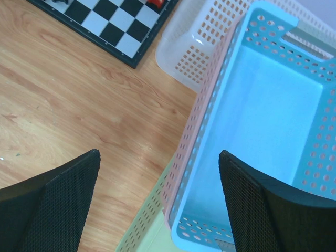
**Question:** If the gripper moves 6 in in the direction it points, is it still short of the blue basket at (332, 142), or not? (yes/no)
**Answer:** No.

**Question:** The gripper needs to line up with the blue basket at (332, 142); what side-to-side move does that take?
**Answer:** Right 0.246 m.

